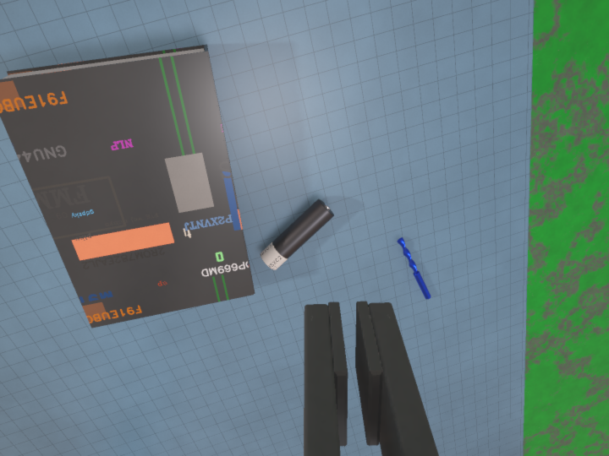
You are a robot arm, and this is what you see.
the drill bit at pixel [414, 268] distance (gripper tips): 33.5 centimetres
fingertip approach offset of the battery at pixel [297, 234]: 25.1 centimetres
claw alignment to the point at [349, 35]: 2.2 centimetres right and 4.9 centimetres up
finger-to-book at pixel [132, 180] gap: 24.1 centimetres
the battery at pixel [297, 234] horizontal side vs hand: left
